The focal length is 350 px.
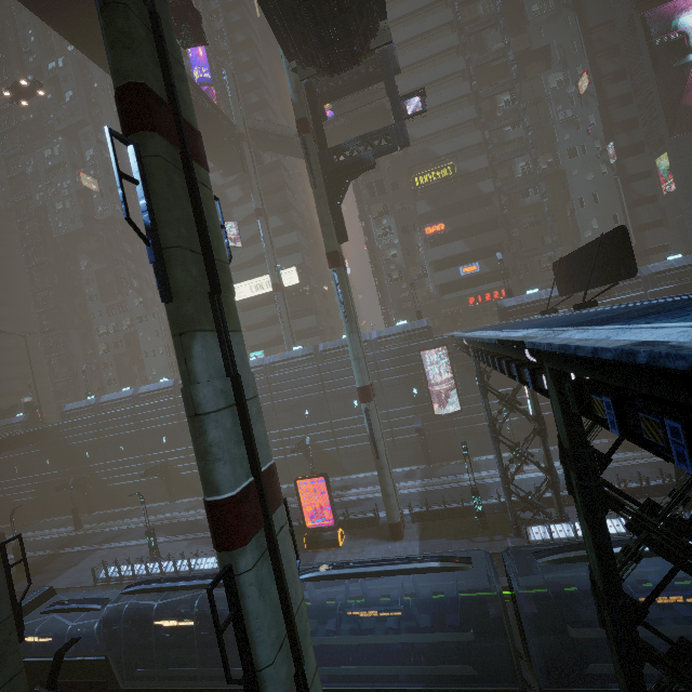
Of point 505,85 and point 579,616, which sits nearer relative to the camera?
point 579,616

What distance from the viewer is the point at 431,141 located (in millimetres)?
42438

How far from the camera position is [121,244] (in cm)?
5547

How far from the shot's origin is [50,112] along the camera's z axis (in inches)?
2393

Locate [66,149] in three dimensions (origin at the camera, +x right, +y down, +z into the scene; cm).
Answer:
(-4569, -3208, 5656)

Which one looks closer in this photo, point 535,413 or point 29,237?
point 535,413

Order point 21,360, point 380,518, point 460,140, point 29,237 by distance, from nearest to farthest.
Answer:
point 380,518
point 460,140
point 29,237
point 21,360

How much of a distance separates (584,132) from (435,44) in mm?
20662

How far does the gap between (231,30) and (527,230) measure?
2016 inches

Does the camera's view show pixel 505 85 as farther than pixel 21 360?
No

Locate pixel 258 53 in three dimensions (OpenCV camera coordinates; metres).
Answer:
(-13.07, -43.93, 51.97)

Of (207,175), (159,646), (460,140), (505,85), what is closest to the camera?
(207,175)

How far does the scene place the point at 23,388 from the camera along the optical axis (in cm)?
6912

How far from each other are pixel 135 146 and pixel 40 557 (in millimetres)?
43403

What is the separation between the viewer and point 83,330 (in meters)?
60.8

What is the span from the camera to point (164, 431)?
4112 centimetres

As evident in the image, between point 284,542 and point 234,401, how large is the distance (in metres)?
3.91

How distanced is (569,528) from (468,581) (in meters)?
6.26

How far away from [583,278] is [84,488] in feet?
181

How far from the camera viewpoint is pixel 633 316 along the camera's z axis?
591 centimetres

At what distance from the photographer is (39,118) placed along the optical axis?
201ft

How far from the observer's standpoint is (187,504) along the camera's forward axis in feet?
127

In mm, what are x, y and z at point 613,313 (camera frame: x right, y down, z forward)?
(6139, -757, 7938)
